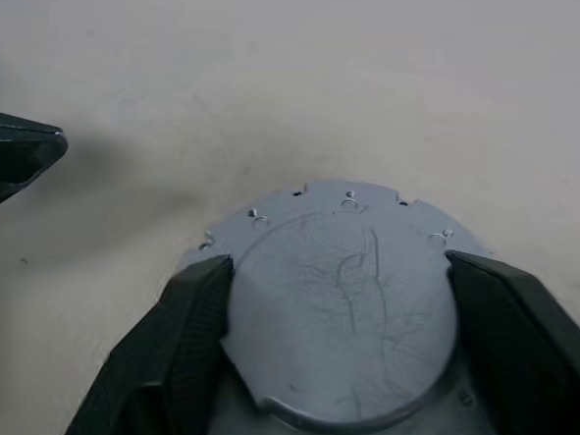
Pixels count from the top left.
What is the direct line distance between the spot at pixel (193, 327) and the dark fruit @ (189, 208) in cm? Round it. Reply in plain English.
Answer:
No dark fruit in view, so I can't say.
From the camera, how far is the spot at pixel (249, 415) in cm? Round it. Reply in plain English.
Answer:
The distance from the camera to the spot at pixel (249, 415) is 8 cm.
Give the pixel coordinates of the round grey lid.
Answer:
(342, 301)
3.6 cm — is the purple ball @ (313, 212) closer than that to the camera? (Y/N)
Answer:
This image doesn't seem to have a purple ball in it.
In this photo, does the spot at pixel (471, 248) lie less than 5.3 cm from the point the shot was taken from? (Y/N)
Answer:
N
